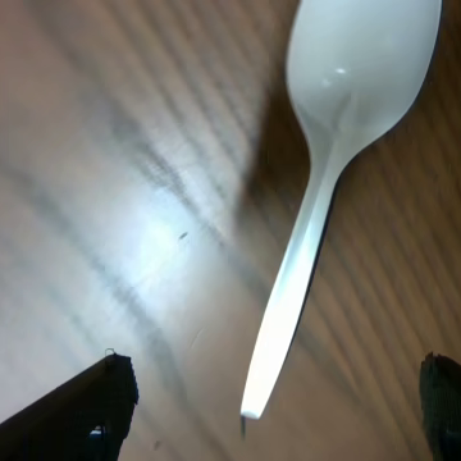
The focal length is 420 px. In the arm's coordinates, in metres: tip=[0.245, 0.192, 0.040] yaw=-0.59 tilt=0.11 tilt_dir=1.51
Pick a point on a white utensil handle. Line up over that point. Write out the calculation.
White utensil handle: pixel (287, 299)
Where the gripper would land: (277, 281)
Offset right in the image ≈ 0.004 m
Offset up in the image ≈ -0.006 m
Image right, in the arm's axes = (cos(yaw), sin(yaw)) = (cos(-0.59), sin(-0.59)) = (0.831, -0.556)
Image up, in the arm's axes = (-sin(yaw), cos(yaw)) = (0.556, 0.831)
Move = offset right * image right + offset up * image up = 0.004 * (0.831, -0.556) + (-0.006) * (0.556, 0.831) = (0.000, -0.007) m
Target = tip + move = (0.245, 0.192) + (0.000, -0.007) = (0.245, 0.185) m
Distance to move = sqrt(0.000^2 + (-0.007)^2) = 0.007 m
Already lined up (within 0.02 m)? 0.007 < 0.02, so yes
